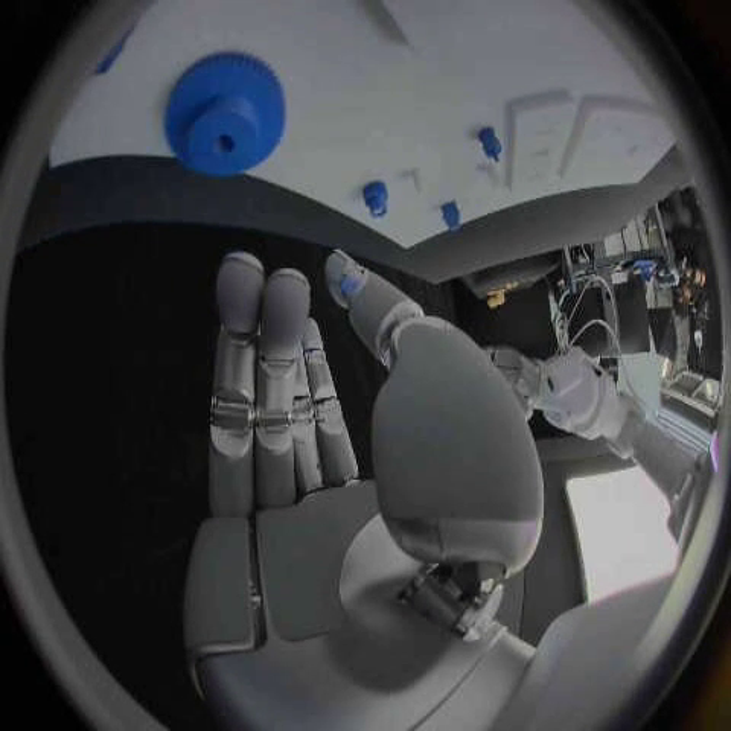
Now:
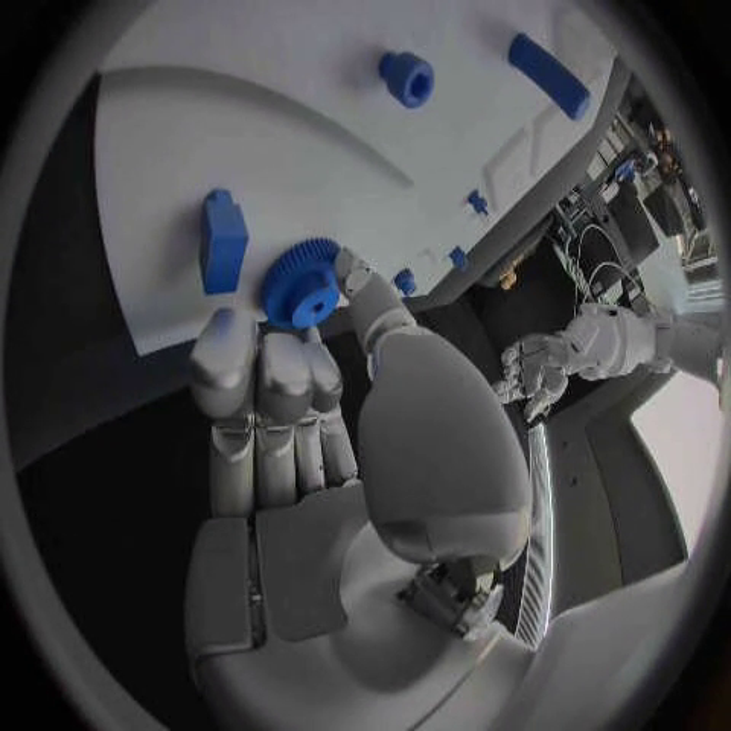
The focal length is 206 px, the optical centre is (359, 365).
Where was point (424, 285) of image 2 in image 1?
[401, 226]
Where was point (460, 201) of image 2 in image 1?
[469, 130]
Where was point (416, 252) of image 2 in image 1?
[399, 168]
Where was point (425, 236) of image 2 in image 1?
[413, 149]
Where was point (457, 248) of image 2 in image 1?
[452, 204]
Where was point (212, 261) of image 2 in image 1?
moved
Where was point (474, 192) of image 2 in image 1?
[488, 129]
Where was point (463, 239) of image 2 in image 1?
[462, 192]
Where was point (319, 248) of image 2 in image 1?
[247, 64]
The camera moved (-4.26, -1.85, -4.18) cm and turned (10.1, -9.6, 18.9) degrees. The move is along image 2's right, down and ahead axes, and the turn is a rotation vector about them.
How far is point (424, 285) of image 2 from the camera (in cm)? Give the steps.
Same point in image 1: (401, 226)
Lens distortion: too large to triangulate
Depth by eye ≈ 30.3 cm
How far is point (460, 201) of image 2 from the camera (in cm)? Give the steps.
Same point in image 1: (469, 130)
Lens distortion: too large to triangulate
Depth by eye ≈ 15.4 cm
